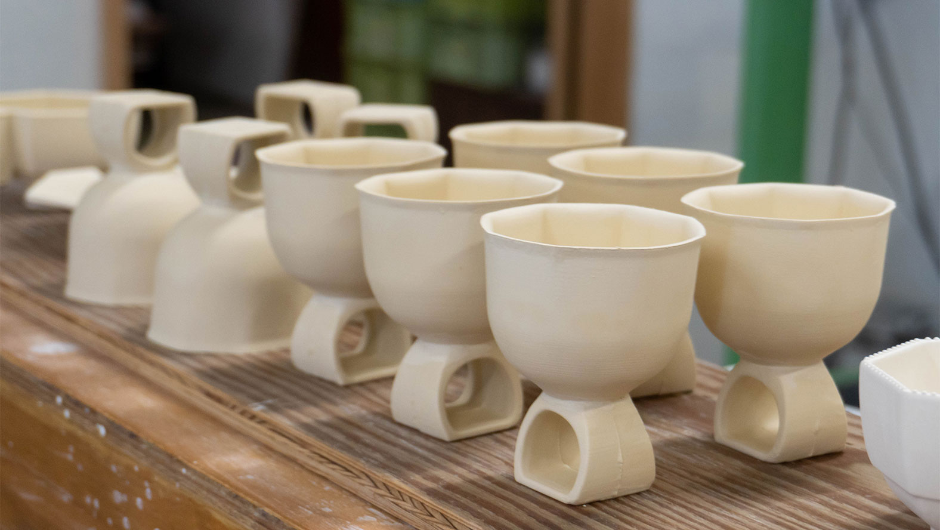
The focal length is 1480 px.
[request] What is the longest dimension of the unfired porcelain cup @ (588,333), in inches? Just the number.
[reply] 4.6
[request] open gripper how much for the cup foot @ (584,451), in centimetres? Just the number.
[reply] 5.7
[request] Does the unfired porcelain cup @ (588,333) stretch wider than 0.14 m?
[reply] no
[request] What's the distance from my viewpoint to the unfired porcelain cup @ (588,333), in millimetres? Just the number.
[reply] 571
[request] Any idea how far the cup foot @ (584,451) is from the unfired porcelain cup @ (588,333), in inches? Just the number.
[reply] 2.2
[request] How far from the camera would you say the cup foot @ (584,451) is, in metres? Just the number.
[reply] 0.599
